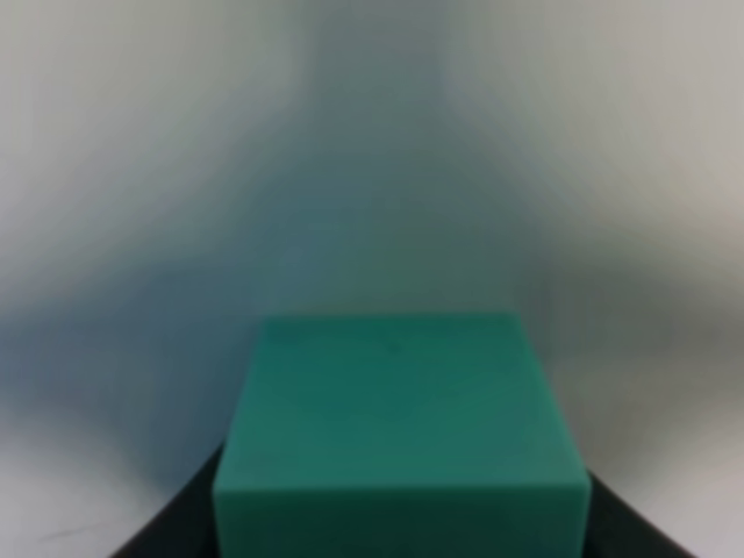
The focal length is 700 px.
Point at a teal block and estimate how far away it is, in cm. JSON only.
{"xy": [399, 436], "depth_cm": 8.2}
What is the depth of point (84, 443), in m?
0.108
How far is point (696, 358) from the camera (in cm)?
10.5
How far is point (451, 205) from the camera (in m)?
0.097
